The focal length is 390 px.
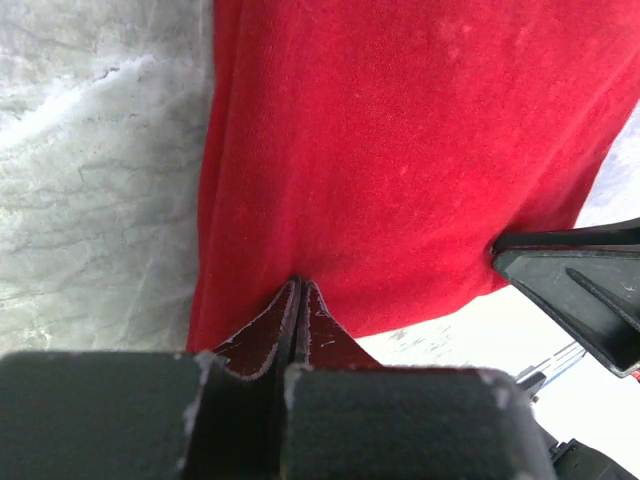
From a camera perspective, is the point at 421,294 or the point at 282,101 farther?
the point at 421,294

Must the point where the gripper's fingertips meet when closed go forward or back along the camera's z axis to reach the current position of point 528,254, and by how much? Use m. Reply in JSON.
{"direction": "forward", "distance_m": 0.052}

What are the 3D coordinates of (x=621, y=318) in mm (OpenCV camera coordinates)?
(151, 38, 193)

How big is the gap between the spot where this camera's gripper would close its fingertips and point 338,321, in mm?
39

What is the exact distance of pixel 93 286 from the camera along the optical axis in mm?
110

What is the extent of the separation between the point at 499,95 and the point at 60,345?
0.595ft

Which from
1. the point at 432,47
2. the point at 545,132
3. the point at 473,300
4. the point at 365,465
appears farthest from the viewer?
the point at 473,300

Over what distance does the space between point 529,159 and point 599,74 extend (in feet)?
0.174

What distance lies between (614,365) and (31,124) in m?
0.246

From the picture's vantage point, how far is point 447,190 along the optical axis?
6.77 inches

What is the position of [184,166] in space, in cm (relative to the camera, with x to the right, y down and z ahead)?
(-3.7, -2.1, 10.7)

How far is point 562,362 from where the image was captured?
1.897ft

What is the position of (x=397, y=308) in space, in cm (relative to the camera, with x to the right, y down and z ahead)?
(4.1, 3.4, 20.1)

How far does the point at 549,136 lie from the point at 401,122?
0.104 m

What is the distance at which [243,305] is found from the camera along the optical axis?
0.436 ft

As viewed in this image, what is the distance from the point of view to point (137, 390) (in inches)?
1.26

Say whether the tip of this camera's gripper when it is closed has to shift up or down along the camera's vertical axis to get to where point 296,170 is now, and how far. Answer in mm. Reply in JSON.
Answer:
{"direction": "up", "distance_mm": 40}

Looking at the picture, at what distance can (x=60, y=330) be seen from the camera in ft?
0.363

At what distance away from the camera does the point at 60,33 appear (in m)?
0.078

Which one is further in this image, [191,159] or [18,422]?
[191,159]

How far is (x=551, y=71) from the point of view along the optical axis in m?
0.170

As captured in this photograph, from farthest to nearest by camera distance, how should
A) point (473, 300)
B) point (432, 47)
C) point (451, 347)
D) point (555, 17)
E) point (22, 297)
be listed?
point (451, 347)
point (473, 300)
point (555, 17)
point (432, 47)
point (22, 297)

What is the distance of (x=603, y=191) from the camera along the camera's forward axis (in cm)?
31.0

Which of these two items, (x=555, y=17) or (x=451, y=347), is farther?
(x=451, y=347)

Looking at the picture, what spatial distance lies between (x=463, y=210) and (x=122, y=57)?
0.152 meters

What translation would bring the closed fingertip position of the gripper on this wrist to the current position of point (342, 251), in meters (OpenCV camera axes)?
(0.015, -0.014, 0.006)

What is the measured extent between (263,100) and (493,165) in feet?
0.409
